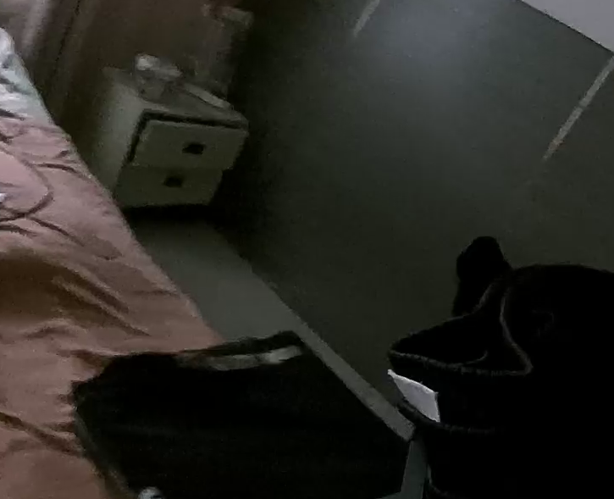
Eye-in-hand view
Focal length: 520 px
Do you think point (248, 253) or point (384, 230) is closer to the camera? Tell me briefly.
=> Between point (248, 253) and point (384, 230), the one that comes first in depth is point (384, 230).
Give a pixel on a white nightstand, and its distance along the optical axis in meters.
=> (171, 147), 1.5 meters
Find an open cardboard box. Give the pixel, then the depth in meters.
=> I can't see the open cardboard box here.
